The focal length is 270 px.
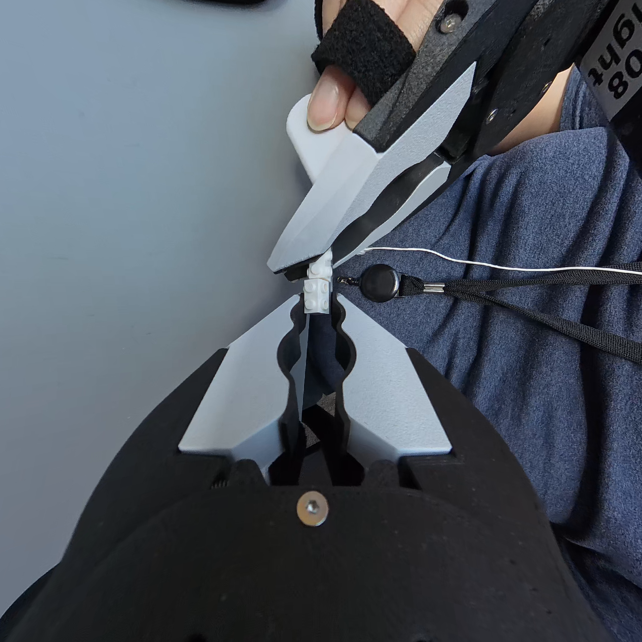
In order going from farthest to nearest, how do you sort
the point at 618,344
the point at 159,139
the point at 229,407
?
the point at 618,344 > the point at 159,139 > the point at 229,407

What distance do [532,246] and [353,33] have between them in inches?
7.65

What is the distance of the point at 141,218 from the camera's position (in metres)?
0.13

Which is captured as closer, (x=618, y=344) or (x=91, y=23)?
(x=91, y=23)

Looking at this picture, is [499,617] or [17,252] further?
[17,252]

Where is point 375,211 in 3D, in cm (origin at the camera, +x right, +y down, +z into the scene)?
(2.8, -5.7, 14.0)

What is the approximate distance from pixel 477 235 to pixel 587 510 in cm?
22.6

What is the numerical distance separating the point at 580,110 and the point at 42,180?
39.6 cm

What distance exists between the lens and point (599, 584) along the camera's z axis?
0.22m

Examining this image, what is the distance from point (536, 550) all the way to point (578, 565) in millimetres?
300

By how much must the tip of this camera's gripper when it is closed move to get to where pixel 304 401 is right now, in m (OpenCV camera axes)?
(-0.022, 0.123, 0.214)

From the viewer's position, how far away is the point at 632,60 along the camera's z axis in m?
0.10

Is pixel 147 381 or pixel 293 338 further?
pixel 147 381

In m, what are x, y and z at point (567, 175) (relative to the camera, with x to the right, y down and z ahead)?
(0.184, -0.109, 0.201)

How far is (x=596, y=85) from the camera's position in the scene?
0.12 meters

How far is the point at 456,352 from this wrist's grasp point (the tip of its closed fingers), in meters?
0.14

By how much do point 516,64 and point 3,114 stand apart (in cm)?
18.7

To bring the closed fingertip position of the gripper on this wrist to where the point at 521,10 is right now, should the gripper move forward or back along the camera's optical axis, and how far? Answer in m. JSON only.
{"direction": "back", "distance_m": 0.071}

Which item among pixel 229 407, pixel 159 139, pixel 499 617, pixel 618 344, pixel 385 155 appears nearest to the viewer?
pixel 499 617

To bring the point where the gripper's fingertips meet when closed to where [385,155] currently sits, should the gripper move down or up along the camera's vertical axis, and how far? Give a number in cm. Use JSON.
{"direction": "up", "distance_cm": 4.4}

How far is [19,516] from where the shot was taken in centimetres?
12.5

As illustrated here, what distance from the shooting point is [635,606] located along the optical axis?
0.676 feet

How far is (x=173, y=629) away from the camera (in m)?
0.04

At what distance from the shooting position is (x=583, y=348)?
20.3 centimetres

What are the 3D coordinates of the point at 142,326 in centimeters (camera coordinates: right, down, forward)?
(-9.5, 0.3, 14.3)

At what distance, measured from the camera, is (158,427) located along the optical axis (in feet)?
0.23

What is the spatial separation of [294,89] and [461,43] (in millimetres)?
130
